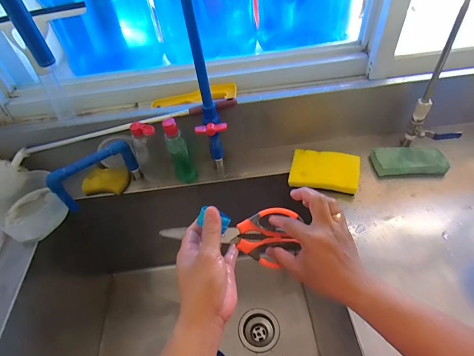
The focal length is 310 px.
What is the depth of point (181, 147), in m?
0.68
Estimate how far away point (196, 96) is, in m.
0.71
